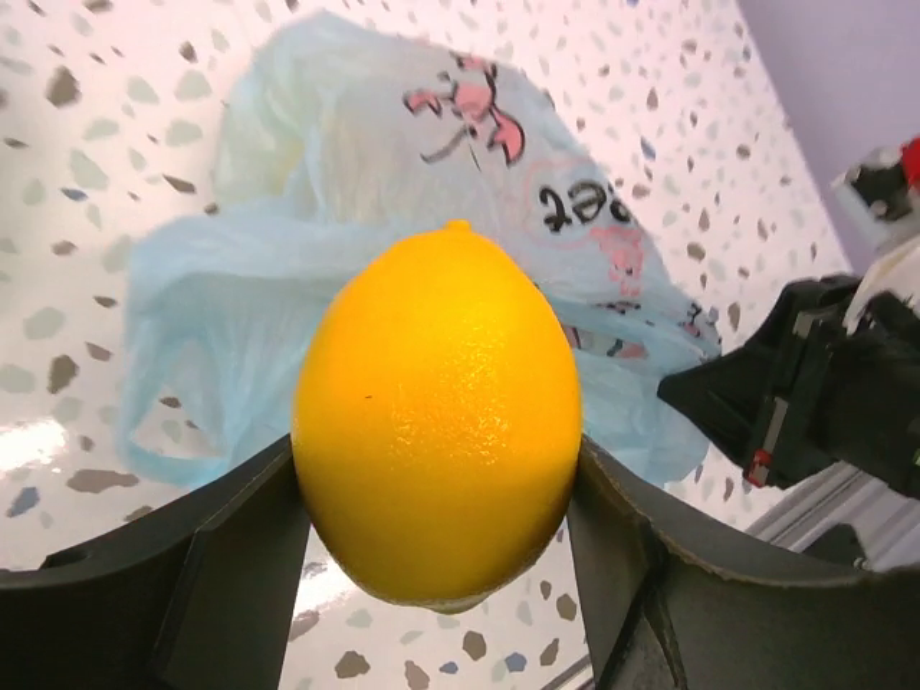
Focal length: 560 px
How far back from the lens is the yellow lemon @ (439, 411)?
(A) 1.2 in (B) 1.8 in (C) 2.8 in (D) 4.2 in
(D) 4.2 in
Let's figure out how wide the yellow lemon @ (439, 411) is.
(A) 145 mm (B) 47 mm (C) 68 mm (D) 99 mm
(C) 68 mm
